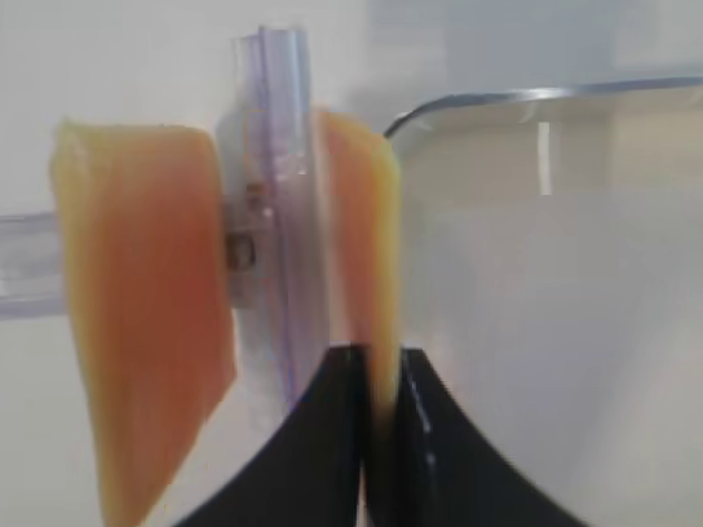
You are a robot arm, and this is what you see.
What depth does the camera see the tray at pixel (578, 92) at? approximately 190 mm
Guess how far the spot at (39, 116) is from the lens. approximately 205 mm
